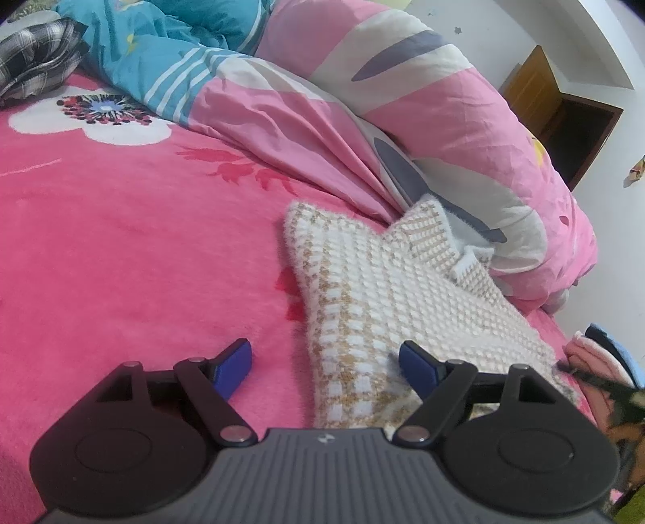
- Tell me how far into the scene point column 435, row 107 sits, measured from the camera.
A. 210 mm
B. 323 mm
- B.
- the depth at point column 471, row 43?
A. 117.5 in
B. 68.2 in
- B.
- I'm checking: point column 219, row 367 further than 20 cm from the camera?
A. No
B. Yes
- A.
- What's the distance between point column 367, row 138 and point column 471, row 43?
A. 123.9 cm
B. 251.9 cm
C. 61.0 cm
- B.
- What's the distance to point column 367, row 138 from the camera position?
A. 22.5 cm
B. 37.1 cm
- B.
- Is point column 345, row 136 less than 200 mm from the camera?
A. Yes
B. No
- B.
